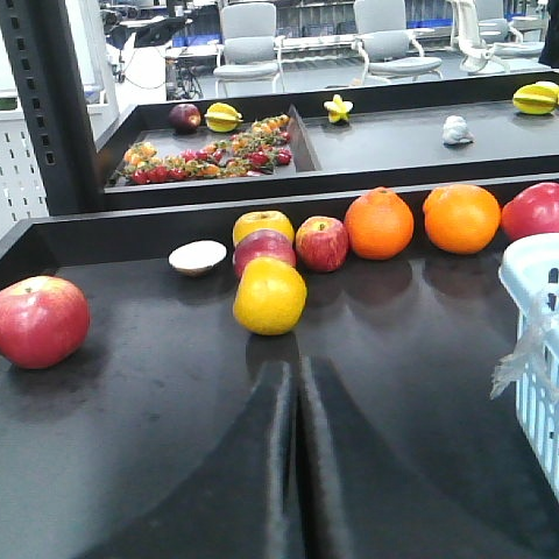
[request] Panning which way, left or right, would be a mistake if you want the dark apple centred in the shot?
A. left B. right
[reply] B
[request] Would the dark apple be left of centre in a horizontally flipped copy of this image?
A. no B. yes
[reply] A
